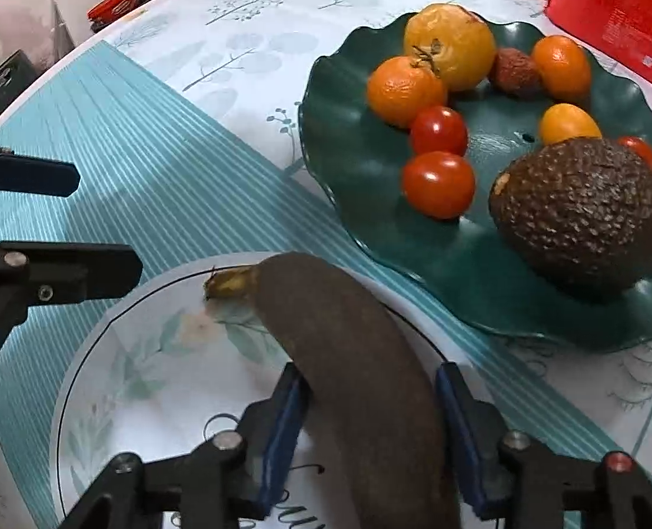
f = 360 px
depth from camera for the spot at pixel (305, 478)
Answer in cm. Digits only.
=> 11.1
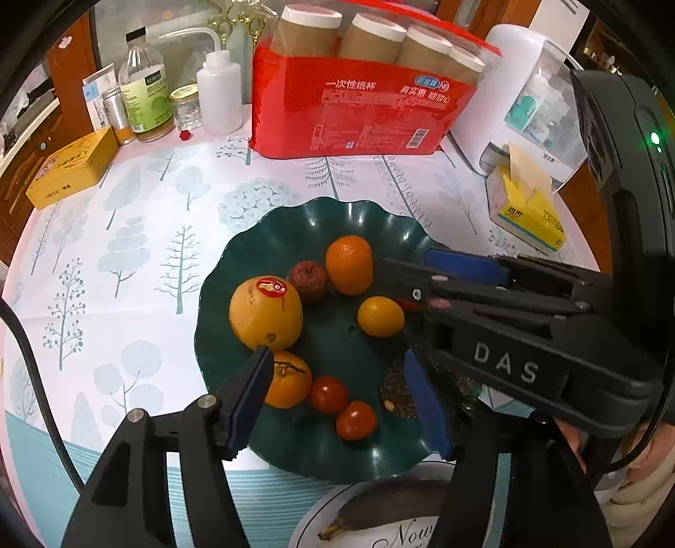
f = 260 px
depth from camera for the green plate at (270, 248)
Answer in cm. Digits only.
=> 21.9
